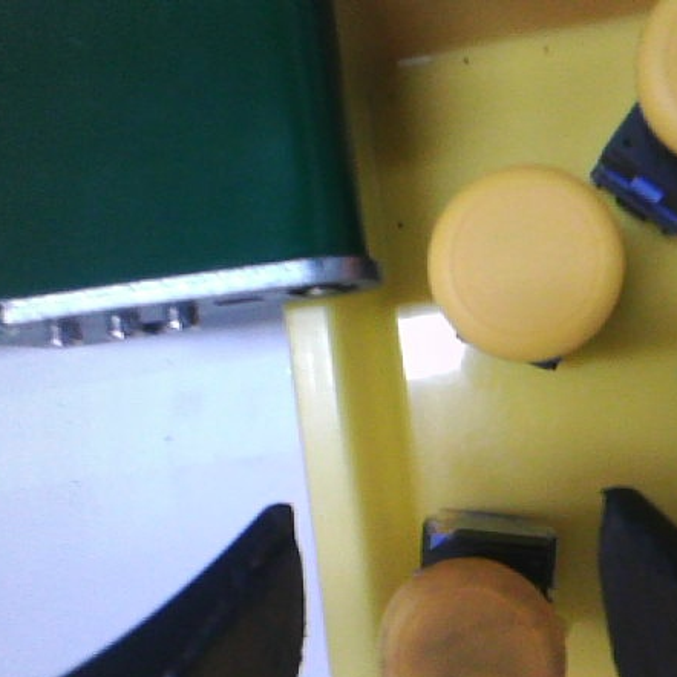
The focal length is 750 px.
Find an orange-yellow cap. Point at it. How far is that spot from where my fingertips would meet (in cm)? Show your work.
Where the fingertips would meet: at (462, 557), depth ≈ 11.7 cm
Orange-yellow cap: at (470, 634), depth ≈ 15.1 cm
Ahead = object depth - fingertip depth = 15.1 - 11.7 = 3.4 cm
Right of the fingertips ≈ 0.2 cm
Down from the fingertips ≈ 2.5 cm
Distance = √(ahead² + right² + down²) = √(3.4² + 0.2² + 2.5²) = 4.2 cm
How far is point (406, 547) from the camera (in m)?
0.221
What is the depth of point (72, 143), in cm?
16.9
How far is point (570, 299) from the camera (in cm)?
15.0
